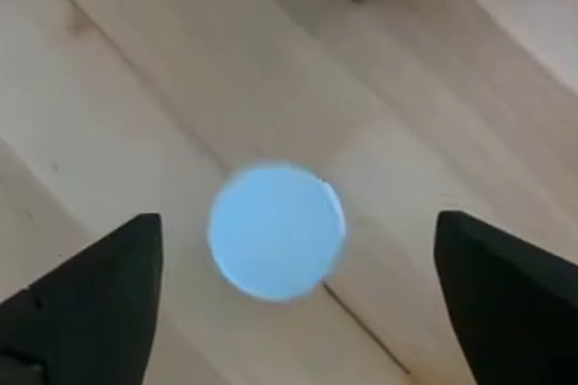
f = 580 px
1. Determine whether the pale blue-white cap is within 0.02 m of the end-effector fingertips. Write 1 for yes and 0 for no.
1
